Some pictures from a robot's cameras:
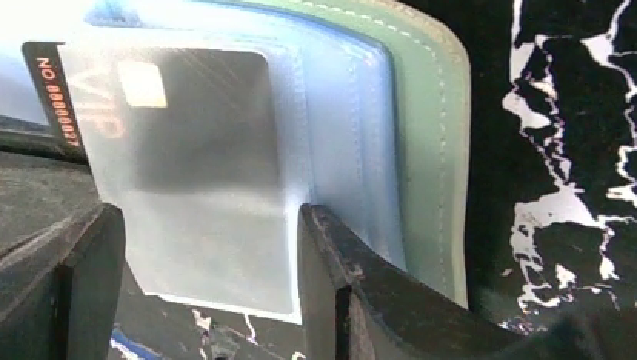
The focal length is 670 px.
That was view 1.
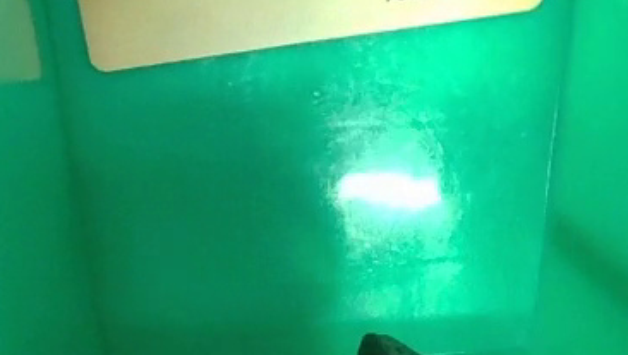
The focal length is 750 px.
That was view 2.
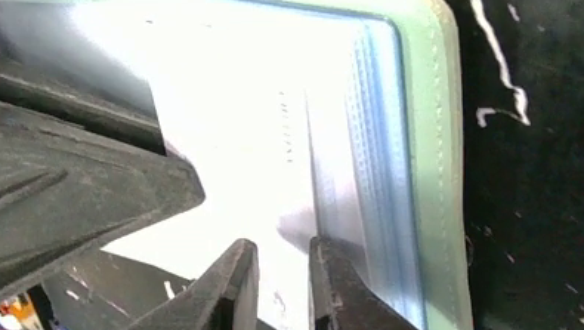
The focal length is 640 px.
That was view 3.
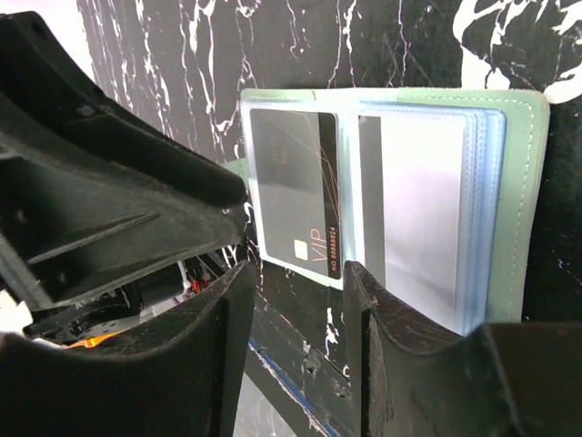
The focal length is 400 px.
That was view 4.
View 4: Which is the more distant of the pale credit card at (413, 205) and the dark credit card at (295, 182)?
the dark credit card

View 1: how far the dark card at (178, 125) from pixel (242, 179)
0.019 meters

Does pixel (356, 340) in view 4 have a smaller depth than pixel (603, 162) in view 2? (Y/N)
Y

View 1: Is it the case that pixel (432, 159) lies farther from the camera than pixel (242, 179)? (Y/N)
N

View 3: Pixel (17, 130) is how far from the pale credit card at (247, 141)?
0.056 meters

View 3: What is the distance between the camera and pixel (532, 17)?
0.104 meters

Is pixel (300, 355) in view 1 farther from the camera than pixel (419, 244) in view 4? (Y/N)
Y

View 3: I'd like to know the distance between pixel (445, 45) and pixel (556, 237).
0.043 meters

